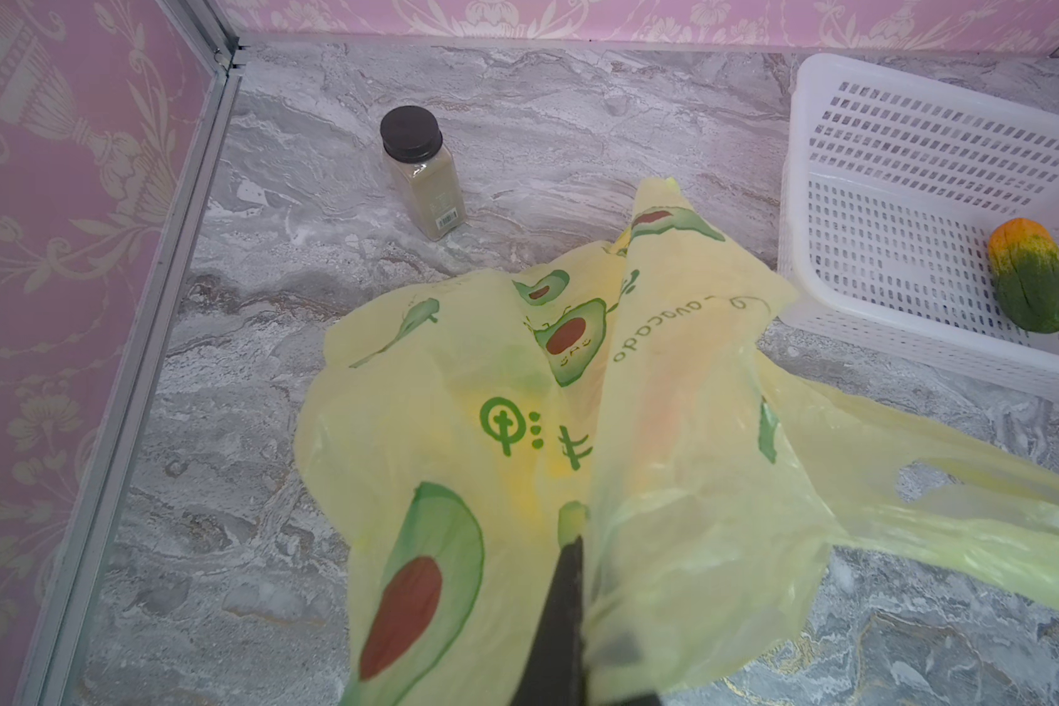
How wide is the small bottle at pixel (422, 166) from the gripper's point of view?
roughly 49 millimeters
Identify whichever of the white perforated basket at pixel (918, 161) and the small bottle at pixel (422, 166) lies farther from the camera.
the white perforated basket
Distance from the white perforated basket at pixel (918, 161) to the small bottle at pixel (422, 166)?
roughly 499 millimeters
